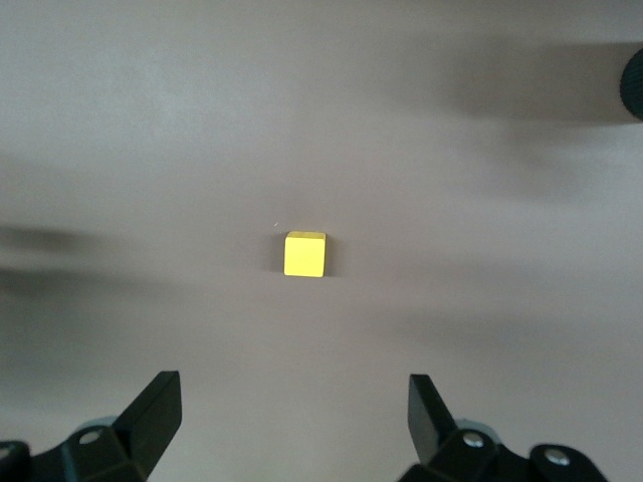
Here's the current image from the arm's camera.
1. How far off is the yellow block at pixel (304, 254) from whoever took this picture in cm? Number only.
48.7
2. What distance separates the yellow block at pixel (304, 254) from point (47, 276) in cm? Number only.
38.6
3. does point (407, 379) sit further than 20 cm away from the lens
Yes
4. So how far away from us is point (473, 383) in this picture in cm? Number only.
56.8
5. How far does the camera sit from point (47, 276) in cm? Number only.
55.9
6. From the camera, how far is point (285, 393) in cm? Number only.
58.2
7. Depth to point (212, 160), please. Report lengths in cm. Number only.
51.8
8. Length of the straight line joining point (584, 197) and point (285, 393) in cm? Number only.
49.9
